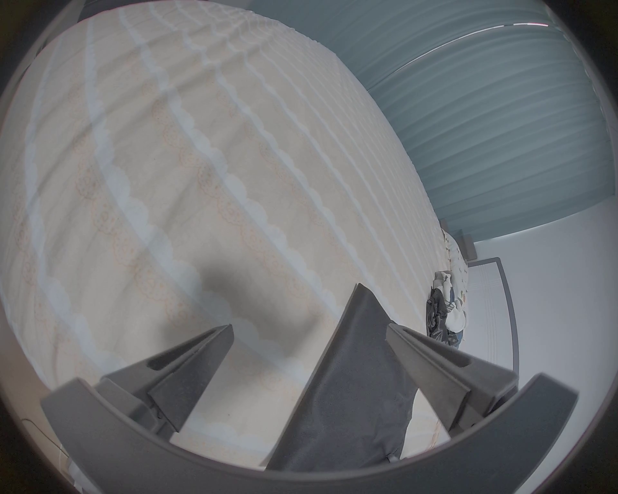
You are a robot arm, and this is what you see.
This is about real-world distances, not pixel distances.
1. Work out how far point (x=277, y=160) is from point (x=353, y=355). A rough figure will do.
Roughly 23 centimeters.
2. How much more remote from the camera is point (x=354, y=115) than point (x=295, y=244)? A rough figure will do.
Roughly 23 centimeters.
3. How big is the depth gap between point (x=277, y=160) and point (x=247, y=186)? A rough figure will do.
Roughly 3 centimeters.
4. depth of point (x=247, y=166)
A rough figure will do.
Roughly 14 centimeters.
